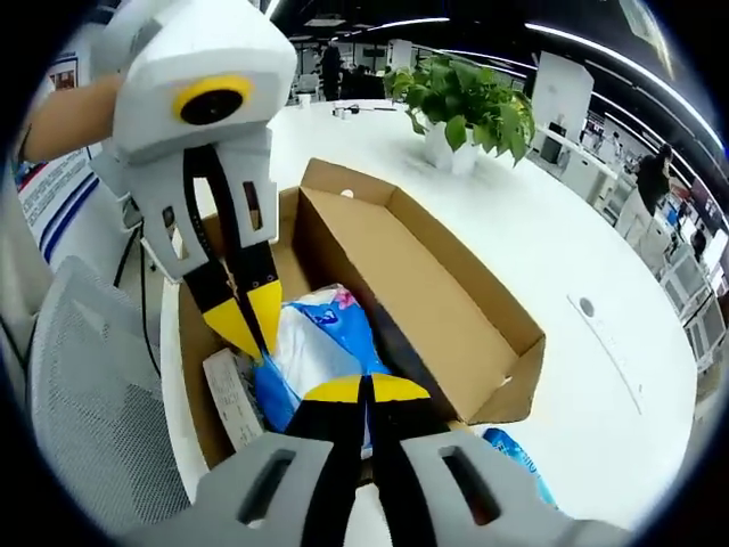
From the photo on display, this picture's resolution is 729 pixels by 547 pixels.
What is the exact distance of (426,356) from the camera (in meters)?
0.14

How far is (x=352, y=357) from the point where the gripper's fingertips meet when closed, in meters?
0.02

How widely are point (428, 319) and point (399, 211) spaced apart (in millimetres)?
211

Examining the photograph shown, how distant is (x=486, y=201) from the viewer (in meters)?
0.46

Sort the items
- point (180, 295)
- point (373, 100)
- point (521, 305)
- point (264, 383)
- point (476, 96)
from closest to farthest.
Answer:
point (264, 383), point (180, 295), point (521, 305), point (476, 96), point (373, 100)

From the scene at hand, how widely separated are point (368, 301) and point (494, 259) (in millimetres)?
253

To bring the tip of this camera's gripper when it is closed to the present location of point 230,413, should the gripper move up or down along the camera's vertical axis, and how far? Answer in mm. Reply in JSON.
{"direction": "down", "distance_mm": 46}

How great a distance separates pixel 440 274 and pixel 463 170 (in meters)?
0.40

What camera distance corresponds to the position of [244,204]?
0.362ft

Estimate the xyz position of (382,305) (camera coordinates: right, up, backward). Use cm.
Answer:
(1.2, -2.6, -16.7)

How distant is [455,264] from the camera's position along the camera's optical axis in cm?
28.4

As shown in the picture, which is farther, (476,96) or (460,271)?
(476,96)

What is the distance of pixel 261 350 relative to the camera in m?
0.13

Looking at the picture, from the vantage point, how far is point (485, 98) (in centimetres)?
34.9

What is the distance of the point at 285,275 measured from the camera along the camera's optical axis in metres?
0.29

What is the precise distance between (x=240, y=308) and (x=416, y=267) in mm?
180

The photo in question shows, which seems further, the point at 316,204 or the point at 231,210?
the point at 316,204

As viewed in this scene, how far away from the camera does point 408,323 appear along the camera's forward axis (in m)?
0.16

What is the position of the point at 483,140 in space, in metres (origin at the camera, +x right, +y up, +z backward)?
(0.246, 0.268, -0.406)

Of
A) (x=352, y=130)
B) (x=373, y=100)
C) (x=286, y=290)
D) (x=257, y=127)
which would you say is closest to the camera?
(x=257, y=127)

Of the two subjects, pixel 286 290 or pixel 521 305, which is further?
pixel 286 290

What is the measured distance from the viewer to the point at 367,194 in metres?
0.34

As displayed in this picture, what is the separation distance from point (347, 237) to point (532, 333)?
0.22m

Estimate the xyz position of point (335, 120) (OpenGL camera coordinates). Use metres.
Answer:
(-0.127, 0.626, -0.866)

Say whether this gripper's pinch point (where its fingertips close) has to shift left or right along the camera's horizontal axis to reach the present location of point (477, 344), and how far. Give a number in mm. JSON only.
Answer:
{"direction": "right", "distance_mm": 88}

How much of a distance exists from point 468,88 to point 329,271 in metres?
0.44

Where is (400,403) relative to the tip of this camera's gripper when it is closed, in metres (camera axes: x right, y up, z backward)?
(0.001, 0.006, 0.050)
